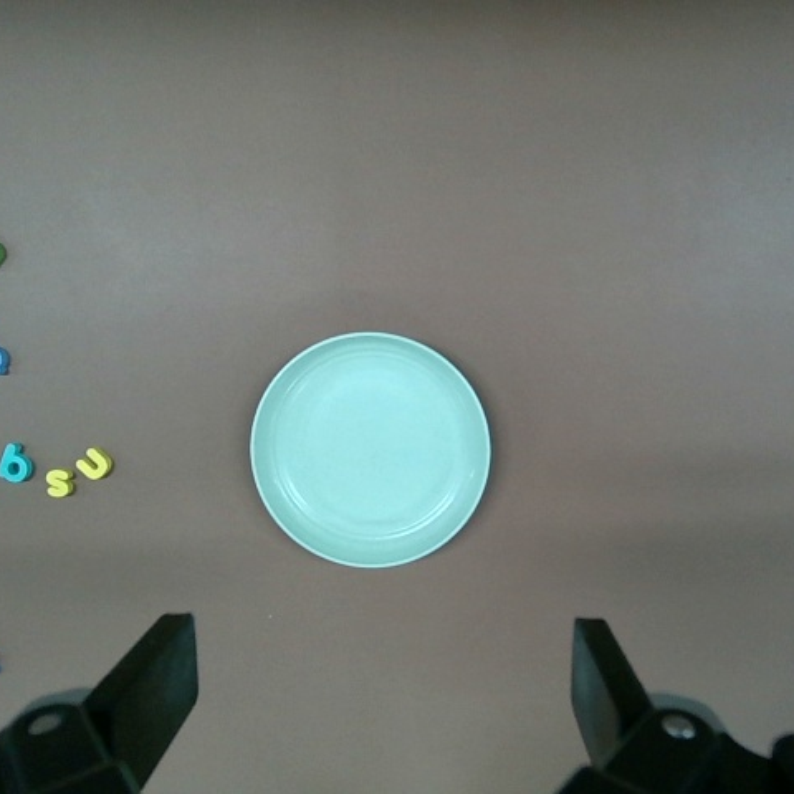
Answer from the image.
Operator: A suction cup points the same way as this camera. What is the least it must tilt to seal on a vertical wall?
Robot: around 82°
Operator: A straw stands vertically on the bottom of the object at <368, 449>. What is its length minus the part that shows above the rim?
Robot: around 18 millimeters
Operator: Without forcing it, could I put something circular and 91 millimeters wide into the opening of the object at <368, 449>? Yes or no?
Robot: yes
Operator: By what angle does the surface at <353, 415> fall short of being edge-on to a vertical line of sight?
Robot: around 89°
